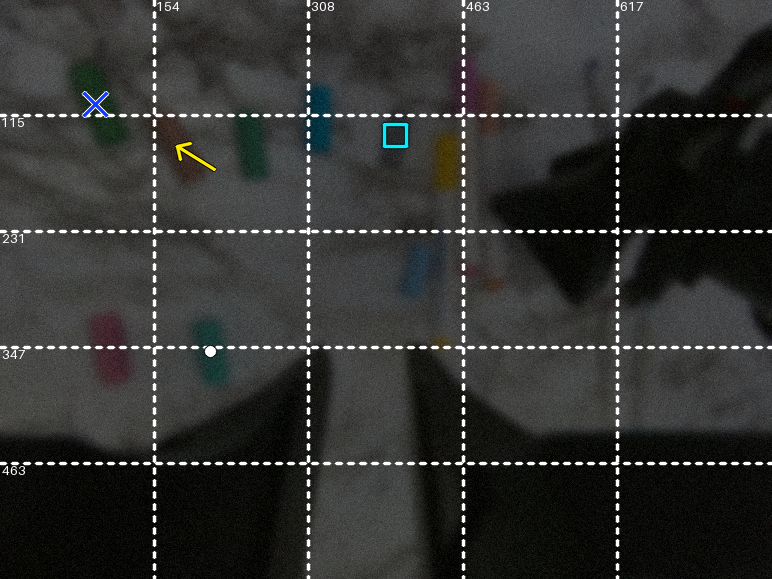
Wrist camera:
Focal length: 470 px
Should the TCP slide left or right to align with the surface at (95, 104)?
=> left
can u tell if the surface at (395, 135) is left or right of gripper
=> right
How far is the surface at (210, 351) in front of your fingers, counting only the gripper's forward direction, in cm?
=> around 4 cm
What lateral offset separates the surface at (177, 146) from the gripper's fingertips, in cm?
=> 8 cm left
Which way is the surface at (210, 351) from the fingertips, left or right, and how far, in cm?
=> 8 cm left
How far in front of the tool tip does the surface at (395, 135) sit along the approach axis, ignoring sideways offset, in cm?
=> around 14 cm
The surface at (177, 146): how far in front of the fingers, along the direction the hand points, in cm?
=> around 10 cm
